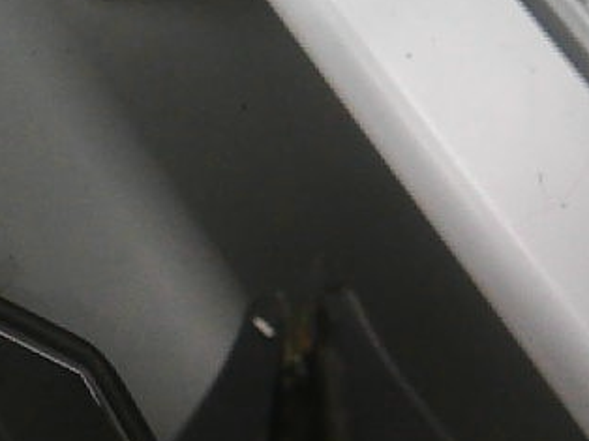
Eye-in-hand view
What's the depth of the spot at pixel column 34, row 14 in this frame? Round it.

approximately 0.92 metres

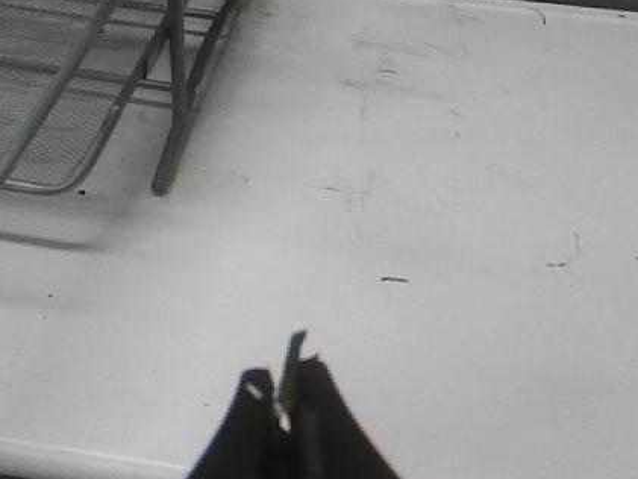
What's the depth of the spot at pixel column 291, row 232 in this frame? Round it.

approximately 0.45 metres

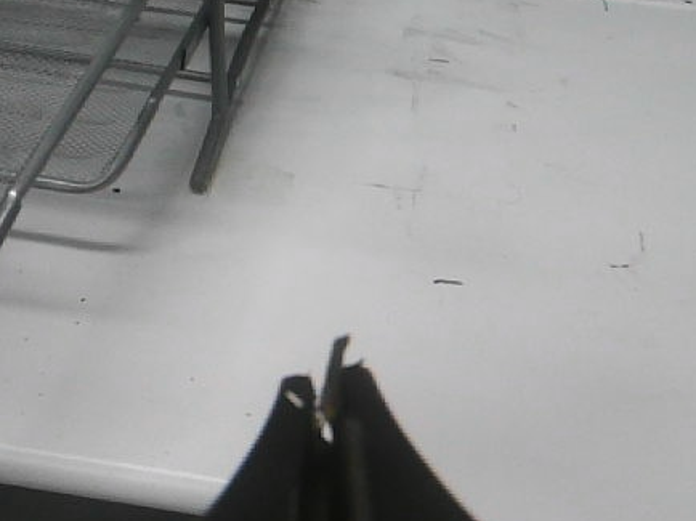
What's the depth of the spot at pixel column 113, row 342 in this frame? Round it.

approximately 0.39 metres

